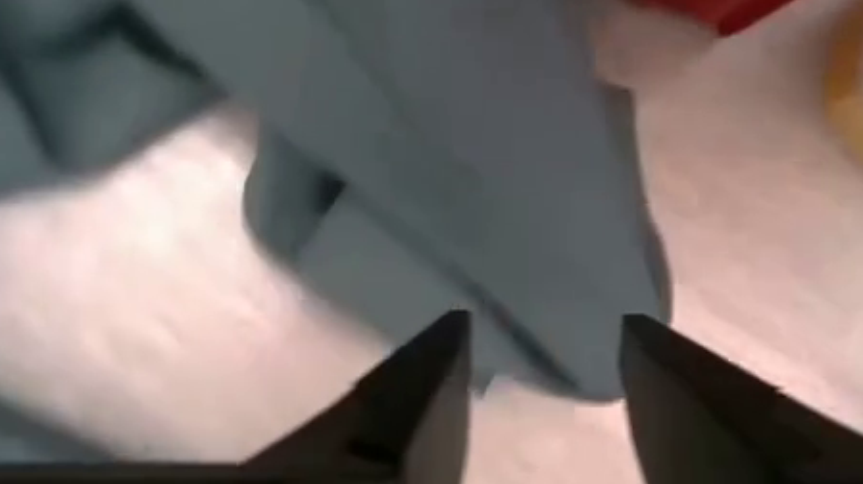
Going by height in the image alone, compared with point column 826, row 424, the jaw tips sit higher.
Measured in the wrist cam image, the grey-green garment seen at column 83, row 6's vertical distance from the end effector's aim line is 5.4cm up.
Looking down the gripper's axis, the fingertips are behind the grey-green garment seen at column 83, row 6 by 9.0cm.
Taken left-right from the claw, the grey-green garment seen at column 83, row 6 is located 12.4cm to the left.
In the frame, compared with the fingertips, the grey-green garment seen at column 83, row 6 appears higher.
